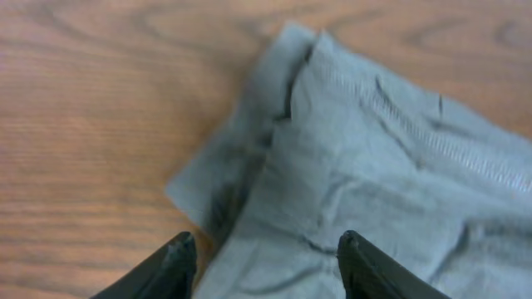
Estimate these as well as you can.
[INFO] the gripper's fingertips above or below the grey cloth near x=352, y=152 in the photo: below
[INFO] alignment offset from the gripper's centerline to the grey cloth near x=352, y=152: 8 cm right / 5 cm down
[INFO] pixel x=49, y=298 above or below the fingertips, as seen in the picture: below
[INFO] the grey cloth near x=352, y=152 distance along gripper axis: 16 cm
